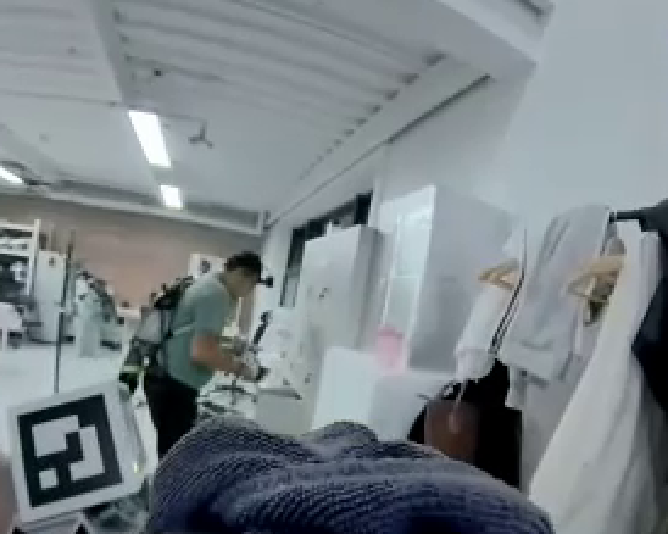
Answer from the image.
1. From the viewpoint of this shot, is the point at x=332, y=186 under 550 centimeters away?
yes
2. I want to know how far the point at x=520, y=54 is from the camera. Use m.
1.410 meters
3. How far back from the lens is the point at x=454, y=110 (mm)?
1935 millimeters
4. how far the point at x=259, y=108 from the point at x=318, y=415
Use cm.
238.2 centimeters
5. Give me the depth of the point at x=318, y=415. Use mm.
1530 millimeters
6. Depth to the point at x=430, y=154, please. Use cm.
207.3 centimeters
